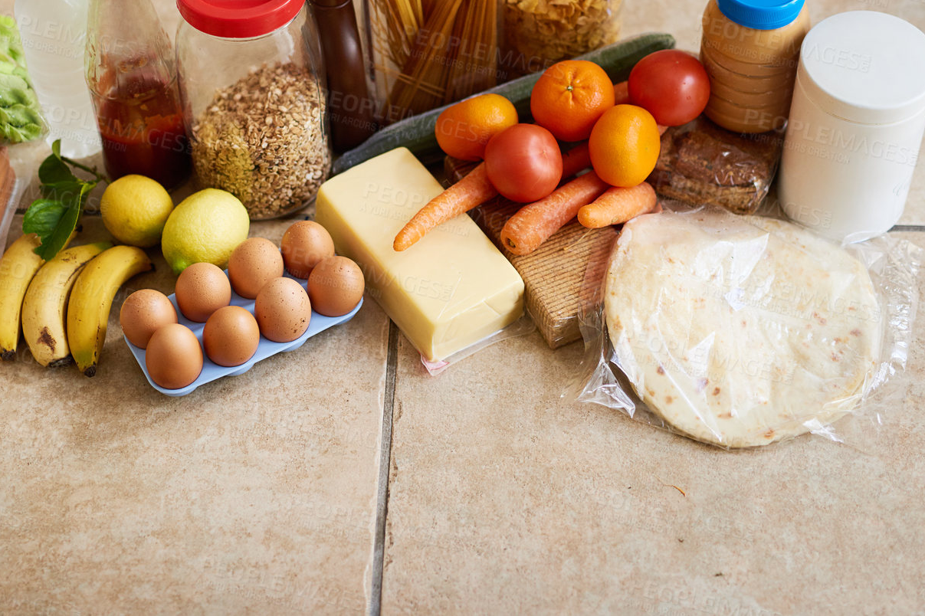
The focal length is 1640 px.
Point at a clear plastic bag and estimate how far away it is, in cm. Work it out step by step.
Location: (750, 329)
Edges: (584, 326), (909, 331)
Apparent size = √((909 - 584)² + (331 - 326)²) = 325 px
Actual size ≈ 24.7 cm
Depth = focal length · actual size / apparent size = 1640 · 24.7 / 325 = 124.6 cm
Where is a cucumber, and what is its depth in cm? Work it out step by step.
Location: (509, 90)
Edges: (332, 165), (673, 37)
Apparent size = √((673 - 332)² + (165 - 37)²) = 364 px
Actual size ≈ 30.4 cm
Depth = focal length · actual size / apparent size = 1640 · 30.4 / 364 = 137.0 cm
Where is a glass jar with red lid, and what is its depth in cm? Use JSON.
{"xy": [250, 73], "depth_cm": 131.0}
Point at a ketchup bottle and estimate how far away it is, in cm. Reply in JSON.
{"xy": [132, 72], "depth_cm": 130.8}
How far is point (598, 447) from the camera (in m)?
1.226
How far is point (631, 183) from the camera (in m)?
1.285
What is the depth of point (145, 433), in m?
1.241
